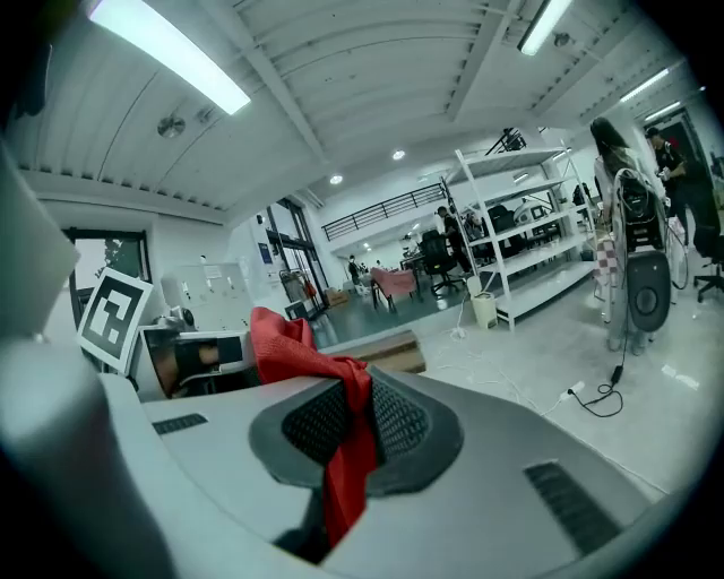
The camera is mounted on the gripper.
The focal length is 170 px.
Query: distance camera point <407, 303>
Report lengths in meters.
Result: 3.040 meters
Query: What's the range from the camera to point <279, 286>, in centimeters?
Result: 326.9 centimeters
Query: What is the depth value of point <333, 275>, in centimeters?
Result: 531.7 centimeters
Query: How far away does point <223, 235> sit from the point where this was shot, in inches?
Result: 86.4 inches
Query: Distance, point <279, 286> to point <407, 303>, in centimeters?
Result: 253.6 centimeters
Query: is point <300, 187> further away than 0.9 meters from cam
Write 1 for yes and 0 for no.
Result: 1
